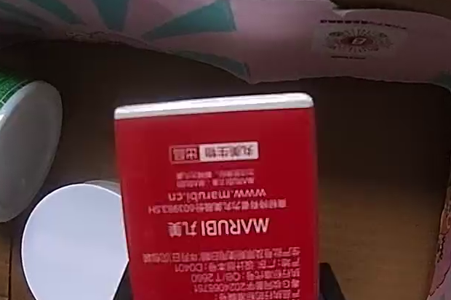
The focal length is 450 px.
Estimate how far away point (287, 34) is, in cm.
13.8
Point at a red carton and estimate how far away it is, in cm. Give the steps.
Position in the image: (218, 179)
Edge pixels: (133, 296), (316, 286)
Span in pixels = sqrt((316 - 133)^2 + (296 - 286)^2) = 183 px
Physical span: about 4.0 cm
Depth = focal length * physical span / span in pixels = 450 * 4.0 / 183 = 9.8 cm
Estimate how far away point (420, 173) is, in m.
0.190
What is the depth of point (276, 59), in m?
0.164
